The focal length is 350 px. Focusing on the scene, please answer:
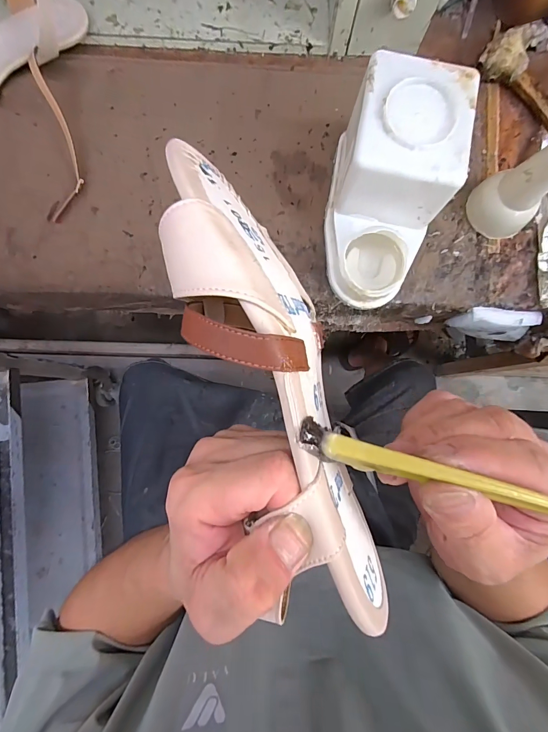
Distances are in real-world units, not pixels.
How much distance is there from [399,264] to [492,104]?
10.16 inches

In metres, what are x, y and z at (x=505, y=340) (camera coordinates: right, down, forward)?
(0.312, -0.034, 0.470)

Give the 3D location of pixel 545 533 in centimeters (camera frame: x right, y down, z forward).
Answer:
(11.8, 7.3, 15.2)

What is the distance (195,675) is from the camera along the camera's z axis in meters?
0.225

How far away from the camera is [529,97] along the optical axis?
0.415 meters

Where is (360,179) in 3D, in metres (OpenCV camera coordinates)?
(0.079, -0.169, 0.320)

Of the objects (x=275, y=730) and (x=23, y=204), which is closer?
(x=275, y=730)

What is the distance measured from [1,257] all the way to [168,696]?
435 mm

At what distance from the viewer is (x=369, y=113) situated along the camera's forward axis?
0.997ft

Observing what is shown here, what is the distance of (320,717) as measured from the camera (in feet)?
0.675

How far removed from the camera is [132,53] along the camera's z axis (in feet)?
1.382

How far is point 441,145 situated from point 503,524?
0.297 meters

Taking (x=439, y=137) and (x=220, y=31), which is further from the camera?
(x=220, y=31)

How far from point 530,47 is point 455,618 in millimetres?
625

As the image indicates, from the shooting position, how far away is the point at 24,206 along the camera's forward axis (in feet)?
1.290

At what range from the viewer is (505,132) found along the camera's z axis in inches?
16.88

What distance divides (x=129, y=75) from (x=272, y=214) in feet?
0.784

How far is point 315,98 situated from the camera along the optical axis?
424 millimetres

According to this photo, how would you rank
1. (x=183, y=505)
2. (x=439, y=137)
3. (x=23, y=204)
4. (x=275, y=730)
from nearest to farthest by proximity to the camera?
1. (x=183, y=505)
2. (x=275, y=730)
3. (x=439, y=137)
4. (x=23, y=204)

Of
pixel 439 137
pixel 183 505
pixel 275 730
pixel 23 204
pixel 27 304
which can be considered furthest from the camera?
pixel 27 304

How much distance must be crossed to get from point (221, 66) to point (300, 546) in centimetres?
52.6

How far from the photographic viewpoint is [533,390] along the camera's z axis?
1.080 meters
